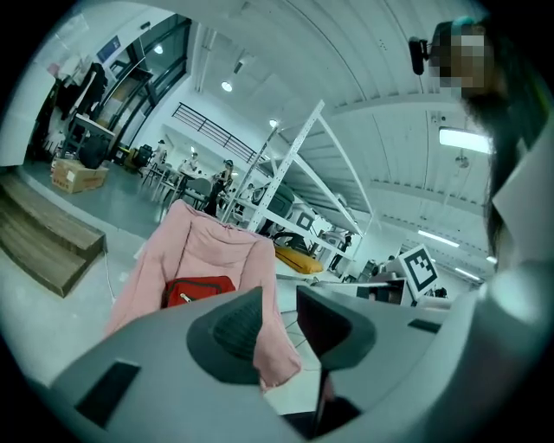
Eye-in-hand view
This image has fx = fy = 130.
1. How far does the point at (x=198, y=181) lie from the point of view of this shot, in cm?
The z-distance from the camera to the point at (x=198, y=181) is 196.6 centimeters.
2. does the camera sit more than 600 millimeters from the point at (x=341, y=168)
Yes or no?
yes
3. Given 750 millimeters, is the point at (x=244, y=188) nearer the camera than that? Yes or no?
no
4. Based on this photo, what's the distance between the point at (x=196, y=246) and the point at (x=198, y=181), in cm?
Taking depth into account, the point at (x=196, y=246) and the point at (x=198, y=181) are 185.3 centimeters apart.
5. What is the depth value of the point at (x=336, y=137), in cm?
The point at (x=336, y=137) is at a depth of 197.7 centimeters.
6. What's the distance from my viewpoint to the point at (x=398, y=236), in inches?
The point at (x=398, y=236) appears at a camera distance of 140.4 inches.
